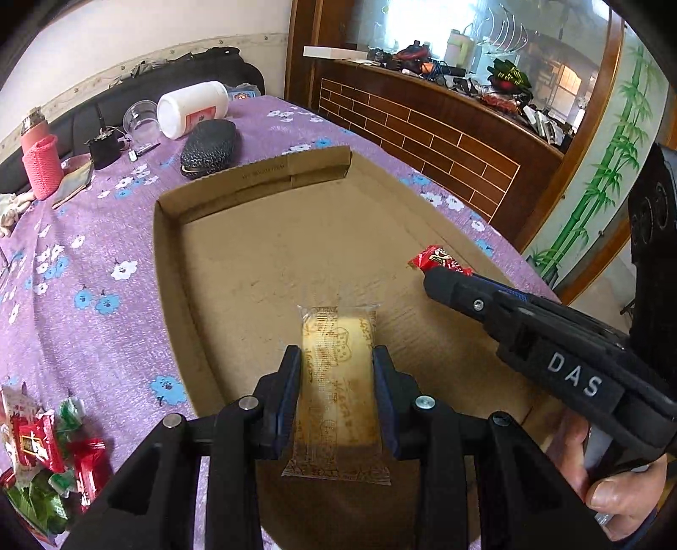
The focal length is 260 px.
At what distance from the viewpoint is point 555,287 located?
73.4cm

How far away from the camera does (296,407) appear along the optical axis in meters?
0.095

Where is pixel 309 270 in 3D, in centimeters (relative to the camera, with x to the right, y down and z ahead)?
(-2.1, -1.1, 19.1)

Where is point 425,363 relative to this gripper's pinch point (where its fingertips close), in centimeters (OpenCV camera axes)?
(5.8, 1.6, 2.5)

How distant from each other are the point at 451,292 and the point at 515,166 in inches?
29.48

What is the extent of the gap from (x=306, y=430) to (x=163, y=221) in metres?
0.188

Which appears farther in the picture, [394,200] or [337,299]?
[394,200]

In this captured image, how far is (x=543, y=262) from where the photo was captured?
29.84 inches

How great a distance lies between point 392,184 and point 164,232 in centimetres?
20.8

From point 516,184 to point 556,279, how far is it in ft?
1.381

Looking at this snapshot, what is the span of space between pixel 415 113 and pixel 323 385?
0.913 metres

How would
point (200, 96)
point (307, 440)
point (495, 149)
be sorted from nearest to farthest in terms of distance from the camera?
point (307, 440) → point (200, 96) → point (495, 149)

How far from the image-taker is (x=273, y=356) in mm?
148

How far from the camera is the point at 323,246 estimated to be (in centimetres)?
20.8

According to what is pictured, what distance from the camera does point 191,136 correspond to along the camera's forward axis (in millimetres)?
256

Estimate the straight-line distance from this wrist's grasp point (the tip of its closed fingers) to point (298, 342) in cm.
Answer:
3.4

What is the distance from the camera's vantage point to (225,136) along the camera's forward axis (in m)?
0.264

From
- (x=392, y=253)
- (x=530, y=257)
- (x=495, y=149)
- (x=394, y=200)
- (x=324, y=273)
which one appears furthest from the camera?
(x=530, y=257)

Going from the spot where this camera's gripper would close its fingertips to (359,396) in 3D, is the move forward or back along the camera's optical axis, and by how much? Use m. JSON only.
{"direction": "back", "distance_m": 0.024}

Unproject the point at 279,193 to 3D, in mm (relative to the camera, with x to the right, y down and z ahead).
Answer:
(-57, -91, 246)

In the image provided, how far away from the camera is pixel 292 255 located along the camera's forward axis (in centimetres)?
19.8

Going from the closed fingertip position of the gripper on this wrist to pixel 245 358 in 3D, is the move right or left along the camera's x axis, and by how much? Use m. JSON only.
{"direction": "left", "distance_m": 0.055}

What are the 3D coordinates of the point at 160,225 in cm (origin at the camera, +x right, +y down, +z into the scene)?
(-13.8, -4.6, 16.6)

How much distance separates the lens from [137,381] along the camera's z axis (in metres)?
0.121

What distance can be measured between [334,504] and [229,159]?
0.323m

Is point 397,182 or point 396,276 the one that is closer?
point 396,276

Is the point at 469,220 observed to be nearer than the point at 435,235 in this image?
No
